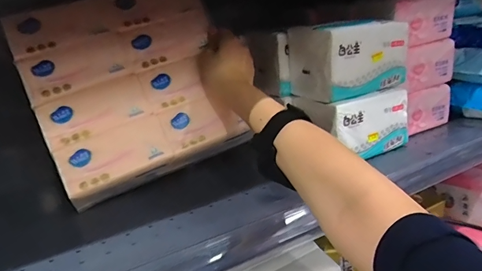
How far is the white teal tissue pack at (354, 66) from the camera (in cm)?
57.1
